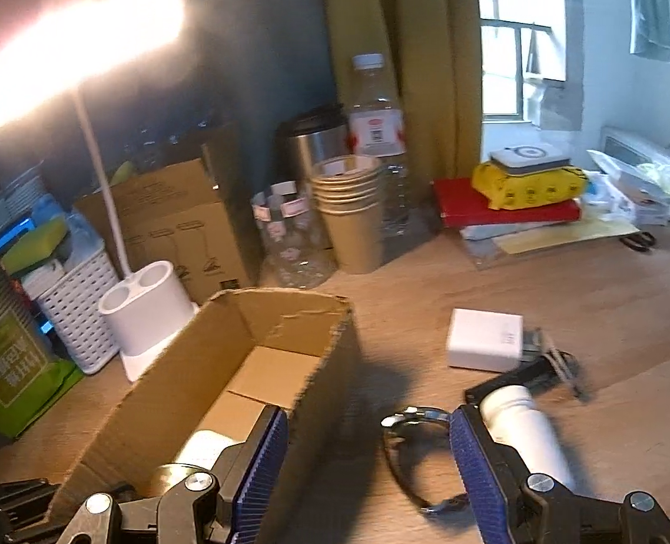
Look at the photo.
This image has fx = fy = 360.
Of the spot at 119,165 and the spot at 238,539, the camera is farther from the spot at 119,165.
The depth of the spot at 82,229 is thirteen inches.
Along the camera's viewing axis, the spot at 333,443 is nine inches out.
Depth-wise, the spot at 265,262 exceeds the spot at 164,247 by four inches.
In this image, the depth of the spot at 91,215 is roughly thirteen inches.
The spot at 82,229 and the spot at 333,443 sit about fourteen inches from each other.
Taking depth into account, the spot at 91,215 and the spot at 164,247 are four inches apart.
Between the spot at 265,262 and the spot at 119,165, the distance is nine inches.
